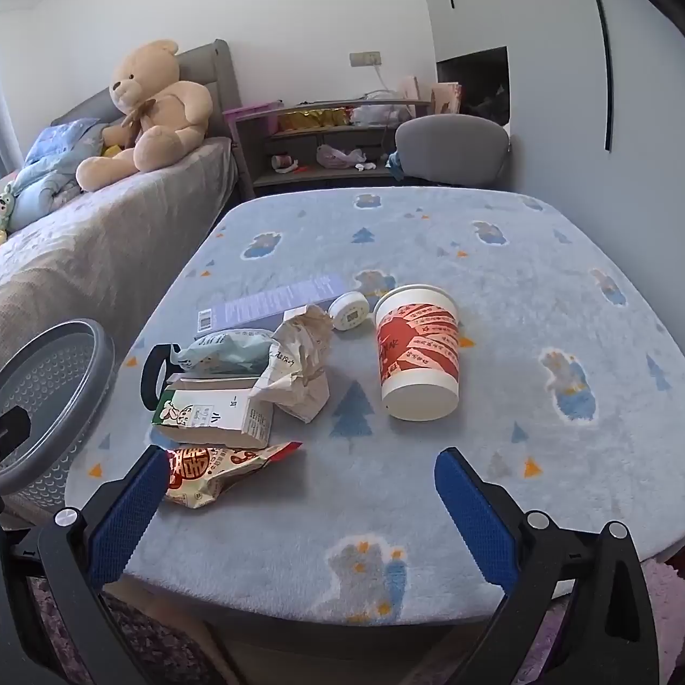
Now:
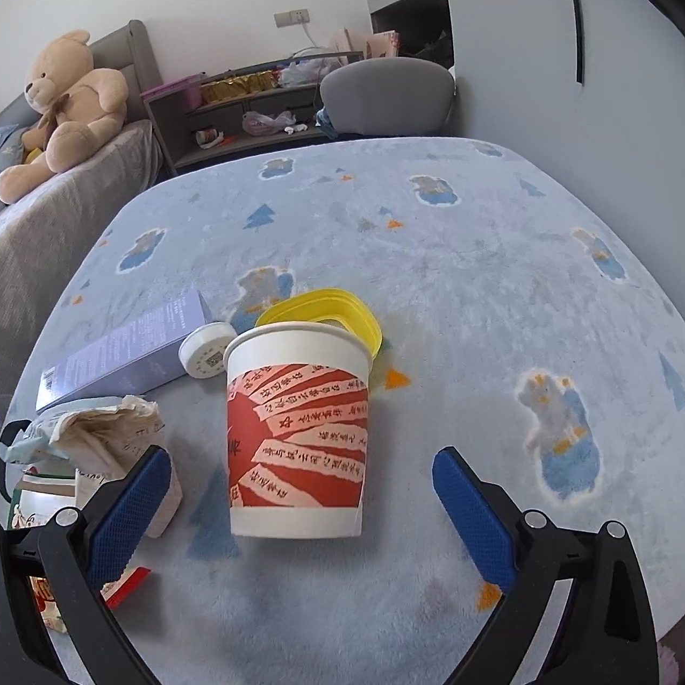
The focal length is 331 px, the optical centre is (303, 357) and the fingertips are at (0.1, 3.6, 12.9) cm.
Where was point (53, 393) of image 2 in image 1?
[214, 325]
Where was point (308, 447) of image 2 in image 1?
[437, 341]
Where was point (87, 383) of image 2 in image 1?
[252, 319]
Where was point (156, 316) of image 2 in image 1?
[307, 285]
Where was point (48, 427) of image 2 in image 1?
[237, 334]
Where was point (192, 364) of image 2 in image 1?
[338, 317]
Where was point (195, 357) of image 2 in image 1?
[341, 313]
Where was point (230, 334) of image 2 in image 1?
[365, 300]
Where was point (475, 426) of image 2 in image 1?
[514, 372]
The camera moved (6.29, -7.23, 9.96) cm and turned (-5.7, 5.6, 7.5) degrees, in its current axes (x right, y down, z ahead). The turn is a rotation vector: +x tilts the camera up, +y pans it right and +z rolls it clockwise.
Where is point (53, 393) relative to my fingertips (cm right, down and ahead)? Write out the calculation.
In image 1: (214, 325)
Lens distortion: too large to triangulate
Depth by eye: about 18.6 cm
Right of the camera: about -17.9 cm
Down from the camera: about 2.6 cm
Offset = (right, down, depth) - fingertips = (-17.9, 2.6, 18.6) - (0.1, 3.6, 12.9) = (-18.0, -1.0, 5.7) cm
Between the fingers? no
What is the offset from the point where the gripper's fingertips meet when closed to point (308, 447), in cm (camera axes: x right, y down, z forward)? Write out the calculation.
In image 1: (437, 341)
Lens distortion: small
With the camera's turn undone = (437, 341) rotated by (5.7, -5.6, -7.5) degrees = (397, 294)
Parallax in y = 294 - 447 = -153 px
Pixels from centre = 294 - 357 = -63 px
Depth = (focal length * move down - pixels from centre * move ahead) / parallax = (331 * (-7.23) - (-63) * 9.96) / (-153) = (-2393.13 - (-627.48)) / (-153) = -1765.65 / (-153) = 11.5 cm
Right of the camera = (x - centre x) * depth / focal length = (308 - 303) * 11.5 / 331 = 0.2 cm
Down from the camera = (y - centre y) * depth / focal length = (447 - 357) * 11.5 / 331 = 3.1 cm
Offset = (right, down, depth) - fingertips = (0.2, 3.1, 11.5) - (0.1, 3.6, 12.9) = (0.1, -0.5, -1.4) cm
Between the fingers? yes
